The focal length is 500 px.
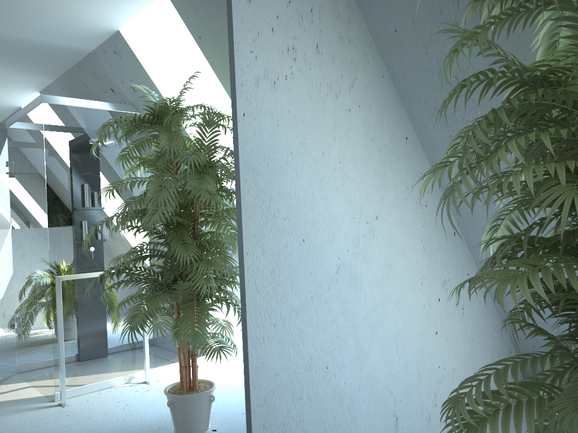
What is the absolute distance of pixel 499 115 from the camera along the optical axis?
1.19 metres

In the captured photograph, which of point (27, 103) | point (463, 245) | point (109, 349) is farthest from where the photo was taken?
point (463, 245)

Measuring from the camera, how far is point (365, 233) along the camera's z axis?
2181mm

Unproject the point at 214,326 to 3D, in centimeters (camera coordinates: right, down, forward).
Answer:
(-25, 37, 167)

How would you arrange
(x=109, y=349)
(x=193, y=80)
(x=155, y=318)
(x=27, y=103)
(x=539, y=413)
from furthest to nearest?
(x=193, y=80)
(x=155, y=318)
(x=109, y=349)
(x=27, y=103)
(x=539, y=413)

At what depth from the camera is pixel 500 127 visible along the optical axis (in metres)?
1.46

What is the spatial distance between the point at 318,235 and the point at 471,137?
0.90 metres

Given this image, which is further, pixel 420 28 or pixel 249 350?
pixel 420 28

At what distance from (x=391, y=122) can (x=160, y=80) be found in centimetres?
116

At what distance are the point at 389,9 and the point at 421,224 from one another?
39.7 inches

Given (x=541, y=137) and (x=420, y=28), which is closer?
(x=541, y=137)

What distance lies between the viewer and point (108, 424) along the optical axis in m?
1.43

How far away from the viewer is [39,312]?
1.32 m

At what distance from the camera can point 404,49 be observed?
7.24 ft

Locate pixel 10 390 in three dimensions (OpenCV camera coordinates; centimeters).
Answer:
(-71, 44, 127)

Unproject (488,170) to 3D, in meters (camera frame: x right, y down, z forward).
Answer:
(0.41, -0.09, 1.02)

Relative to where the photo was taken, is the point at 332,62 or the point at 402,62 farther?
the point at 402,62

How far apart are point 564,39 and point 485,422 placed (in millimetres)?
1428

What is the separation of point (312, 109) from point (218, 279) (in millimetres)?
785

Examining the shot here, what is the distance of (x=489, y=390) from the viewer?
1.07 m

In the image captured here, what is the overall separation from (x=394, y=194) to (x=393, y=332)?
0.64m

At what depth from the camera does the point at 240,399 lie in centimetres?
173

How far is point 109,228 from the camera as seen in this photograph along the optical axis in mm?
1451
